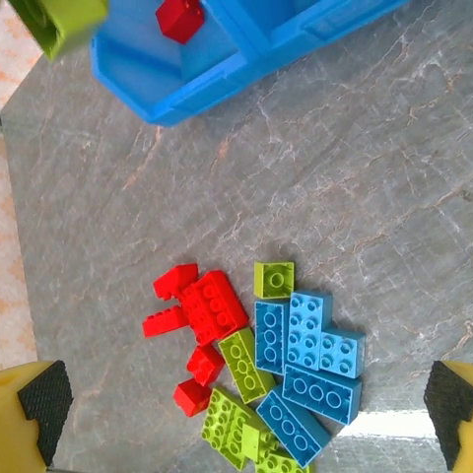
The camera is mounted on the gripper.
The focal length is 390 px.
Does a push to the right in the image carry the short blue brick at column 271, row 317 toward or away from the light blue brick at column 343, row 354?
toward

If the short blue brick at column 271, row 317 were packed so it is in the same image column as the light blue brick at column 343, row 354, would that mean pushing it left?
no

